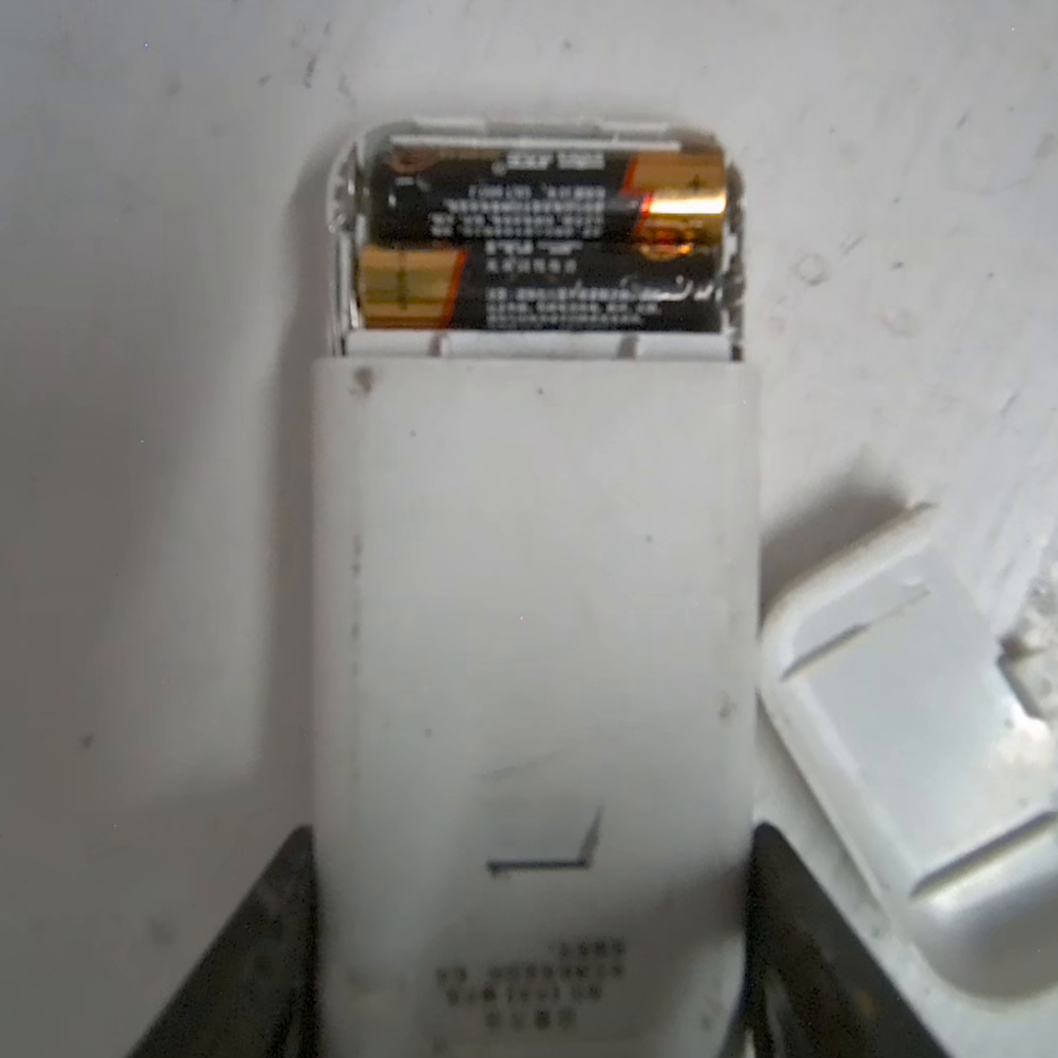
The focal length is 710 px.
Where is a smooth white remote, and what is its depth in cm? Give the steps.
Pixel: (535, 601)
Opposite edges: (313, 608), (757, 608)
Size in the image = 757 − 313 = 444 px
Physical size ≈ 5.2 cm
Distance from the camera = focal length × physical size ÷ size in the image = 710 × 5.2 ÷ 444 = 8.3 cm
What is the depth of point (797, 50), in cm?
9.4
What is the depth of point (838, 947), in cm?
7.1
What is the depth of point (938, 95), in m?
0.09
